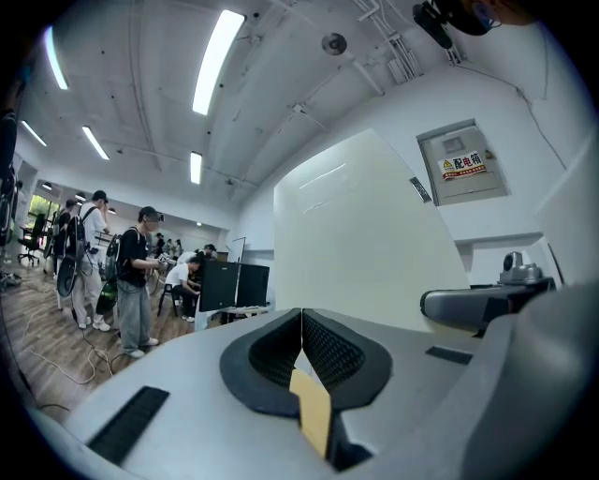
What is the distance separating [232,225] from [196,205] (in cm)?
123.8

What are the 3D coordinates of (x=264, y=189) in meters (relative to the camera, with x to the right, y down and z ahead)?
(-0.759, -1.036, 2.826)

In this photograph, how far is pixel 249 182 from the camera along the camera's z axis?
10.096 ft

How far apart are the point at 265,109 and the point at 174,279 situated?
3.043 meters

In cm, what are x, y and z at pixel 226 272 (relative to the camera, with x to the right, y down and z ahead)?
(-70.6, 32.0, 124.9)

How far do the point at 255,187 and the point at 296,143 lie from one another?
1.679m

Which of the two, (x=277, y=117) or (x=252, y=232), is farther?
(x=252, y=232)

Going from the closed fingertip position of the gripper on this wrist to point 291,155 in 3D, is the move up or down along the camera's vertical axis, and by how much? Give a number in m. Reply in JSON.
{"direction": "up", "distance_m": 1.481}

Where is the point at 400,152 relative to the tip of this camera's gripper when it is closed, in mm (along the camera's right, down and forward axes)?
(713, -683, 693)

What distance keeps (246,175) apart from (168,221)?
128.28 inches

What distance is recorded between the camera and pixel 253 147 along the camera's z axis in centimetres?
227.4

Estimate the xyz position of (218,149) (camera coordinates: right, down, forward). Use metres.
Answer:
(-1.619, -1.772, 2.286)

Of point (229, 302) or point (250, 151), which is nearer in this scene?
point (229, 302)

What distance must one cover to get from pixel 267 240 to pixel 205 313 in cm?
129.7

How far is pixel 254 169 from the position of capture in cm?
262.5

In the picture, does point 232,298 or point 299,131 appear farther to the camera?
point 299,131

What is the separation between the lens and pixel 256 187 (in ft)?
10.567

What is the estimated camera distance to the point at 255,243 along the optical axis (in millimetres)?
2519

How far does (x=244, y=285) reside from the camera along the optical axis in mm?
1412

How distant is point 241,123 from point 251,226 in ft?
6.354

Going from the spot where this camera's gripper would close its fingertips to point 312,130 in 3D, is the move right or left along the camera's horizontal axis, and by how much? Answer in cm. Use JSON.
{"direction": "right", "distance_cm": 15.4}

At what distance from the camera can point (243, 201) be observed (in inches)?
158.91

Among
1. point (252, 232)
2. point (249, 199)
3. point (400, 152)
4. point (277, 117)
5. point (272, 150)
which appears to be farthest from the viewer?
point (249, 199)

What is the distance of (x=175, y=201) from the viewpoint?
10.309 ft

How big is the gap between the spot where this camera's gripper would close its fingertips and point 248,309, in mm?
1524

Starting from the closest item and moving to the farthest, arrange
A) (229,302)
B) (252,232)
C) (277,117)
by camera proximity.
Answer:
(229,302) < (277,117) < (252,232)

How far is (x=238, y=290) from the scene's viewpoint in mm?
1365
